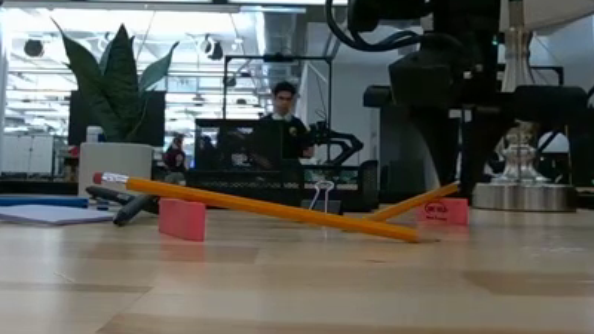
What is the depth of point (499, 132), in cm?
42.4
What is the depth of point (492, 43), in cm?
40.0
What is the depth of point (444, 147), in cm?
43.7
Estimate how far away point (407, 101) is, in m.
0.381
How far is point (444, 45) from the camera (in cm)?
40.4
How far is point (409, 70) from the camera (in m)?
0.368
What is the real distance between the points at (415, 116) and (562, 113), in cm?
12.2
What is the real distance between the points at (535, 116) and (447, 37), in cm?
9.5
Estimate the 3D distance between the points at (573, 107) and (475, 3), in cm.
11.0
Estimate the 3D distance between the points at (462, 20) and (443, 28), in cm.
1.7
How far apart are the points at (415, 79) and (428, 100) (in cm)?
1.9
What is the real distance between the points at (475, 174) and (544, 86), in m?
0.101
